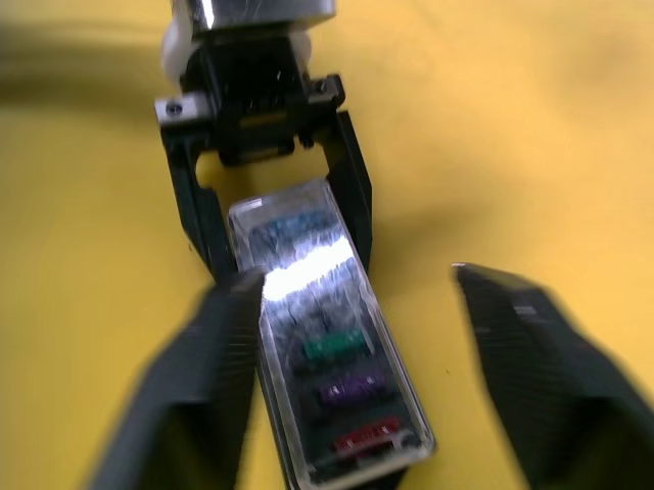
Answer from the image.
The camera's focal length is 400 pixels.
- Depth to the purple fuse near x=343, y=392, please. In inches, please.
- 4.6 in
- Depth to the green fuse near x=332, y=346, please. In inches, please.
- 4.9 in
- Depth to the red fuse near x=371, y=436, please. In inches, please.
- 4.4 in
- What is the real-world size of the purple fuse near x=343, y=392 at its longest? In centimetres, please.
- 2.0 cm
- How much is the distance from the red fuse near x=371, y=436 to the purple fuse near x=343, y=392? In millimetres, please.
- 14 mm
